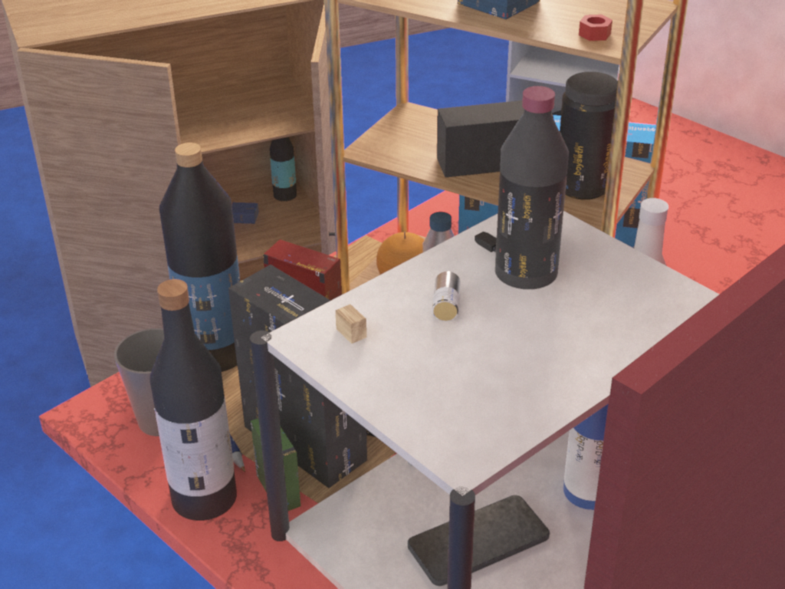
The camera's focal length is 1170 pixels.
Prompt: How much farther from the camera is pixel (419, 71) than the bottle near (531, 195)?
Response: 3.12 meters.

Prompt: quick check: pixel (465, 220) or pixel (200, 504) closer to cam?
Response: Pixel (200, 504).

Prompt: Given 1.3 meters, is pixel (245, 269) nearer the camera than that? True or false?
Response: False.

